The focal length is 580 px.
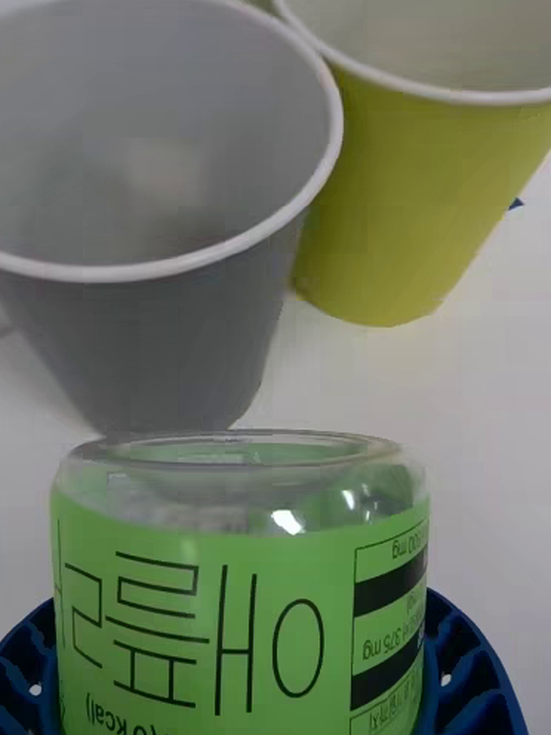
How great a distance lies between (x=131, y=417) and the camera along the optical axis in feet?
1.207

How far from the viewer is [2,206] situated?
1.131 ft

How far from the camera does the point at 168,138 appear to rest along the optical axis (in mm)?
383

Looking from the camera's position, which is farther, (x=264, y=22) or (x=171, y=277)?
(x=264, y=22)

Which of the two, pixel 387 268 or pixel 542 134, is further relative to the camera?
pixel 387 268

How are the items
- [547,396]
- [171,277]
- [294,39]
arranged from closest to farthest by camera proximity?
[171,277]
[294,39]
[547,396]

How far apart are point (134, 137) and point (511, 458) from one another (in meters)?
0.348

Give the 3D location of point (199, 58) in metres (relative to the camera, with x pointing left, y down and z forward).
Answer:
(0.044, -0.176, 0.339)

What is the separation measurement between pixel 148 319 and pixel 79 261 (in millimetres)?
201

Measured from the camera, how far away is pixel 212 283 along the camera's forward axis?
25.0 cm

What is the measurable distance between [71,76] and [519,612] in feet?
1.396

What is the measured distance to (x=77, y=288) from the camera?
0.742 ft

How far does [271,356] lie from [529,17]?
293 millimetres

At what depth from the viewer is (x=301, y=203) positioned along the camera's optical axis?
10.12 inches

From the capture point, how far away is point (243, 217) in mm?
396

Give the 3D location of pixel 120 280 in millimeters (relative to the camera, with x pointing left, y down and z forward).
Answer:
(60, -33, 225)

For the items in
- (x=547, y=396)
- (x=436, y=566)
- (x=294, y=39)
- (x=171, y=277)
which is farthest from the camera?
(x=547, y=396)

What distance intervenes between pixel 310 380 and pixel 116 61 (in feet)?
0.845

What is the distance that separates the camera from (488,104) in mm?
302

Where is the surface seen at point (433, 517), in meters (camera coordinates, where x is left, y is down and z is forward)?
(-0.110, 0.105, 0.407)

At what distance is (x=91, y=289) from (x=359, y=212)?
0.218 m

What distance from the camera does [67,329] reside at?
261 mm
